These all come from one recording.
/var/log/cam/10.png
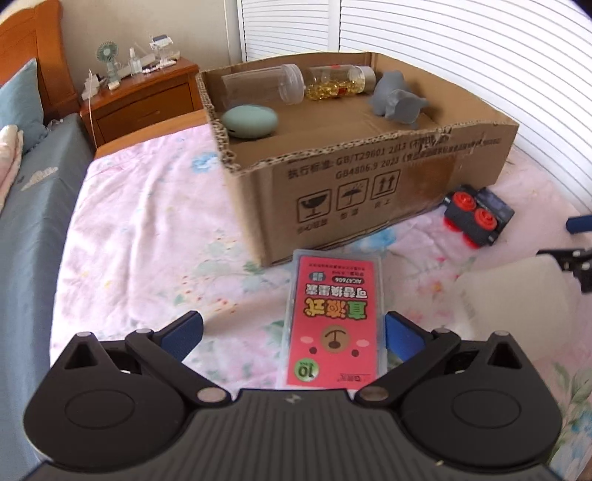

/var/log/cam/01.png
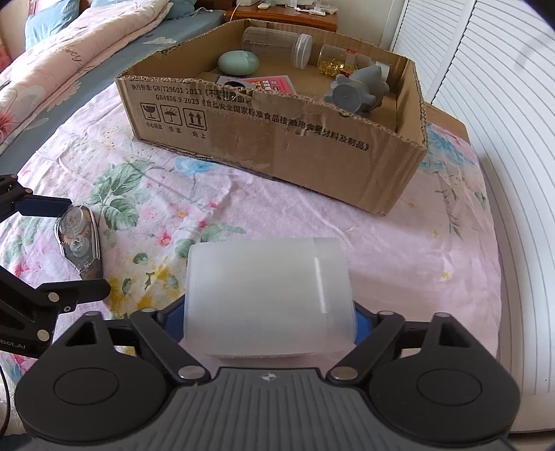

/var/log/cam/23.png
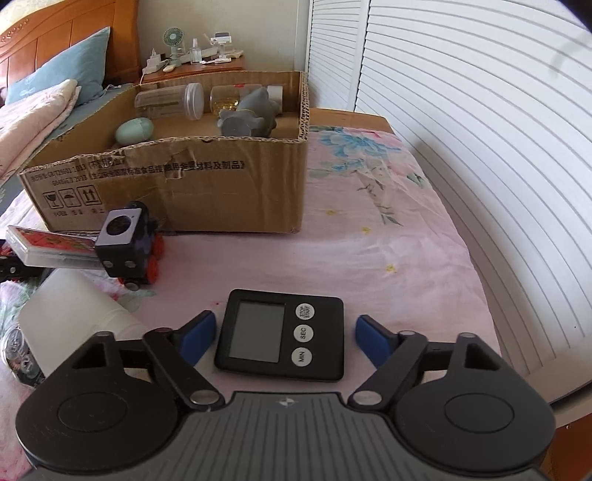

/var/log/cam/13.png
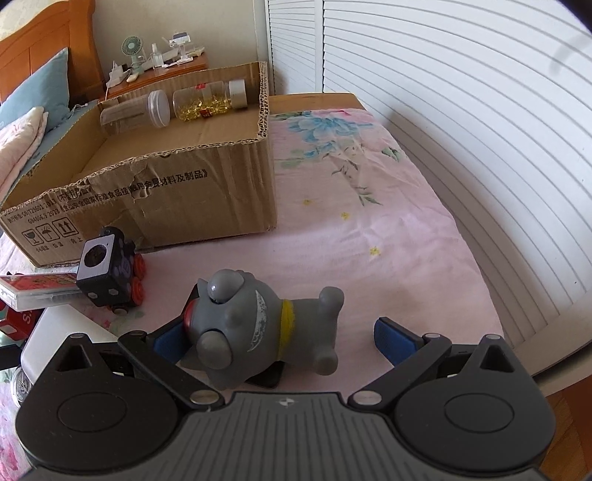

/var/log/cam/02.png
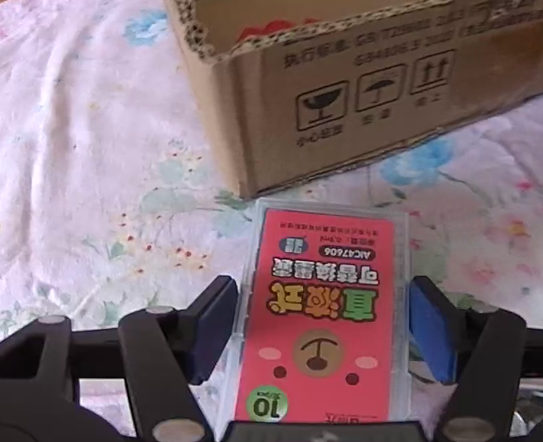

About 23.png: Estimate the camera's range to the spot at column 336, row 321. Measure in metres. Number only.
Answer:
0.151
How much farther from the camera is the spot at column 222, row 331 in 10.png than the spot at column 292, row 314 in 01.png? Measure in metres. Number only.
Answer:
0.040
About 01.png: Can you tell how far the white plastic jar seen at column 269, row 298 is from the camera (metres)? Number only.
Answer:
0.113
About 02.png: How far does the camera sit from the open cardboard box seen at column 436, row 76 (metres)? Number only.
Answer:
0.182
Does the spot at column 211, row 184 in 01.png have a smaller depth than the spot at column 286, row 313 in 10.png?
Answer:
No
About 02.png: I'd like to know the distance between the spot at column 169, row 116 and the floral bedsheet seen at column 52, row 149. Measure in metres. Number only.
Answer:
0.063
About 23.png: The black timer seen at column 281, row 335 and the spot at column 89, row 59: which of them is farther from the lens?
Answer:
spot at column 89, row 59
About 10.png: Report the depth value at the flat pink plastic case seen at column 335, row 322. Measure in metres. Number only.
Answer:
0.140
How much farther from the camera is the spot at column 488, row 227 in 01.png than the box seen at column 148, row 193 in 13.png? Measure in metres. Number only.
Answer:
0.048
